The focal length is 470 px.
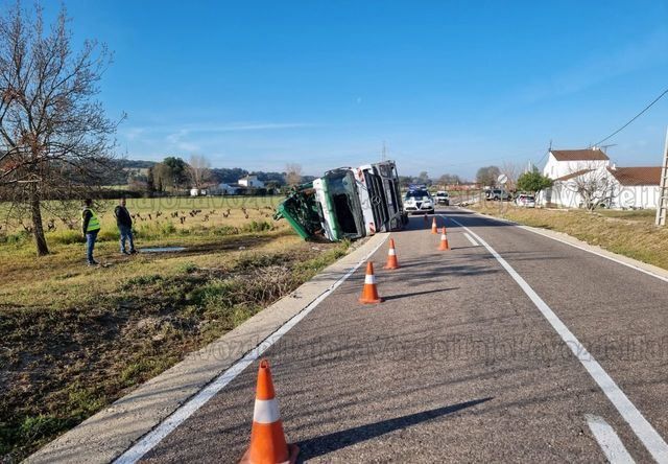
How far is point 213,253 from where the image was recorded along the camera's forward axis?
16.2 metres

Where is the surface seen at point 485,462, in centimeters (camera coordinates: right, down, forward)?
(92, 139, 286)

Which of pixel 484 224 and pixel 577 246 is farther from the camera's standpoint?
pixel 484 224

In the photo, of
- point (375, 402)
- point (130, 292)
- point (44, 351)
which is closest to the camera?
point (375, 402)

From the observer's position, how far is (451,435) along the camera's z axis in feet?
10.4

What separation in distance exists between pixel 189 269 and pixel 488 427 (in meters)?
8.43

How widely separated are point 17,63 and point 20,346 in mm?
12414

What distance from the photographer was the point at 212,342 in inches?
226

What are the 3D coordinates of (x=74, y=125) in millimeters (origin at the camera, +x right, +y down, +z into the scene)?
(-8402, -3432, 15352)

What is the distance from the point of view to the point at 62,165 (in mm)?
14594

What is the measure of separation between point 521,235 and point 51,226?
2160 centimetres

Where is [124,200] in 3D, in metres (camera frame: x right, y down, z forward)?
(-6.50, -0.99, 14.73)

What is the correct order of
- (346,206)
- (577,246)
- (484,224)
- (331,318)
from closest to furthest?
(331,318)
(577,246)
(346,206)
(484,224)

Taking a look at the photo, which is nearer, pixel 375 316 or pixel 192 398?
pixel 192 398

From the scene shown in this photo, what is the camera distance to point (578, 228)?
20969mm

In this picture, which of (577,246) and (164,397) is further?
(577,246)

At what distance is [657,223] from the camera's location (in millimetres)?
17359

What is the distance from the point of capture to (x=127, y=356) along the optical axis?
542 cm

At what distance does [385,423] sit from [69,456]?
2.13 meters

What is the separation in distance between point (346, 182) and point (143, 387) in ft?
43.9

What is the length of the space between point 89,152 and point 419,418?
50.9 feet

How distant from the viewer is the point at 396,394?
3820 millimetres

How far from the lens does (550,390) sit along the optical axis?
12.6ft
